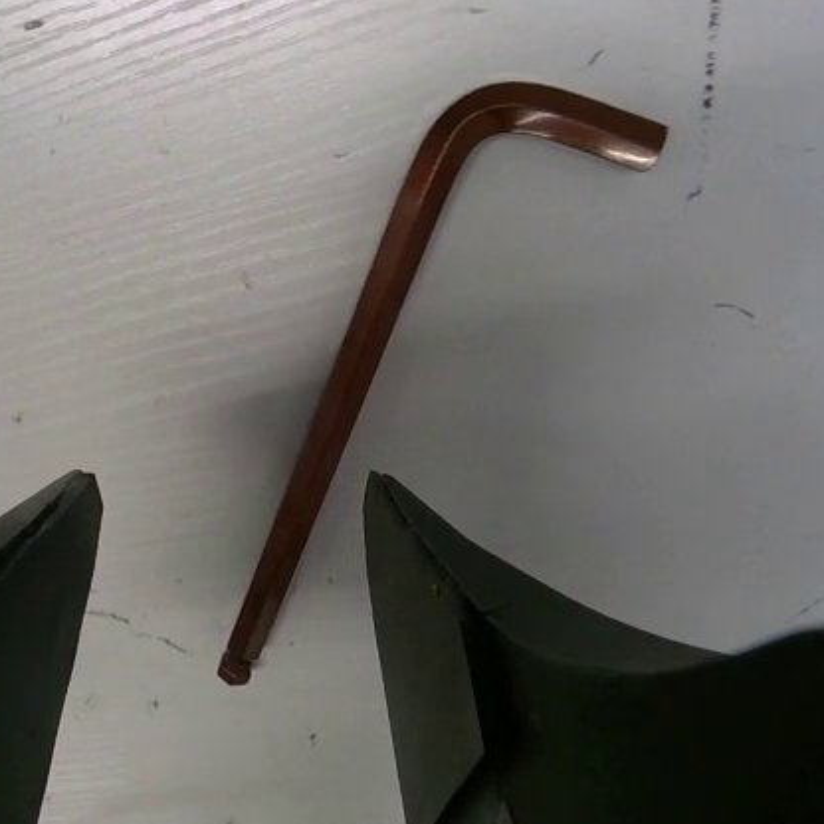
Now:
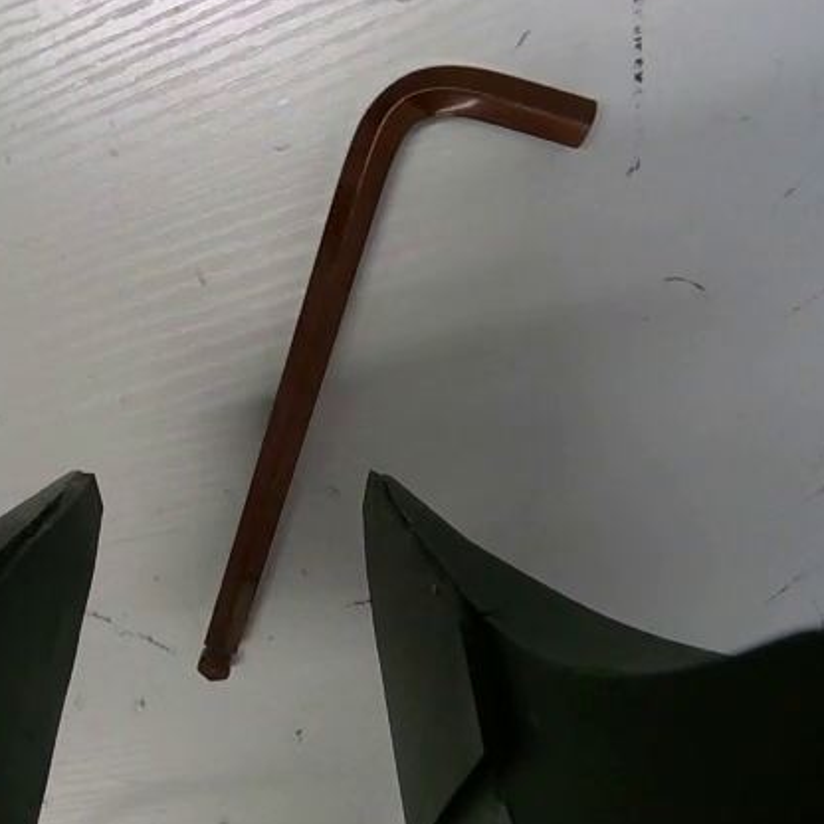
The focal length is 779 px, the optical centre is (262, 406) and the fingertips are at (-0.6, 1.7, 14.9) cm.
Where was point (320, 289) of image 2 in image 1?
[373, 298]
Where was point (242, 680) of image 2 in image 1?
[262, 684]
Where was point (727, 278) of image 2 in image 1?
[776, 307]
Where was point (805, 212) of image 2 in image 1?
out of view
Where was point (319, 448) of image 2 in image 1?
[360, 459]
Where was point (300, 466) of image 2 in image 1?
[338, 475]
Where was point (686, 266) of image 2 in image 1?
[736, 293]
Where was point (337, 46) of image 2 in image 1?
[406, 54]
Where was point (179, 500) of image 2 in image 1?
[207, 504]
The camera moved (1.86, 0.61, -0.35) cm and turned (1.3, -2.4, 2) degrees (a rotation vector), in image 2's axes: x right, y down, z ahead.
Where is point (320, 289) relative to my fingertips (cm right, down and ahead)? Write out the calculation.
Match in image 1: (373, 298)
Lens distortion: small
Without the rotation = (373, 298) rotated by (-1.3, 2.4, -2) degrees = (403, 311)
Disparity in x = 403 - 320 = 83 px
Pixels from centre = 403 - 262 = 141 px
Depth = (focal length · move right - pixels from centre · move ahead) / disparity = (779 · 1.86 - 141 · (-0.35)) / 83 = (1448.94 - (-49.35)) / 83 = 1498.29 / 83 = 18.1 cm
Right of the camera = (x - centre x) · depth / focal length = (320 - 262) · 18.1 / 779 = 1.3 cm
Down from the camera = (y - centre y) · depth / focal length = (289 - 406) · 18.1 / 779 = -2.7 cm
Offset = (right, down, depth) - fingertips = (1.3, -2.7, 18.1) - (-0.6, 1.7, 14.9) = (1.9, -4.4, 3.2) cm
Would the fingertips close on that exact spot? no
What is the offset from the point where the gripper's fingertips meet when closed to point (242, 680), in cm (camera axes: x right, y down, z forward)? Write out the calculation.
Match in image 1: (262, 684)
Lens distortion: small
Without the rotation = (262, 684) rotated by (-1.3, 2.4, -2) degrees = (305, 704)
Disparity in x = 305 - 242 = 63 px
Pixels from centre = 305 - 262 = 43 px
Depth = (focal length · move right - pixels from centre · move ahead) / disparity = (779 · 1.86 - 43 · (-0.35)) / 63 = (1448.94 - (-15.05)) / 63 = 1463.99 / 63 = 23.2 cm
Right of the camera = (x - centre x) · depth / focal length = (242 - 262) · 23.2 / 779 = -0.6 cm
Down from the camera = (y - centre y) · depth / focal length = (680 - 406) · 23.2 / 779 = 8.2 cm
Offset = (right, down, depth) - fingertips = (-0.6, 8.2, 23.2) - (-0.6, 1.7, 14.9) = (0.0, 6.5, 8.3) cm
Would the fingertips close on that exact spot? no
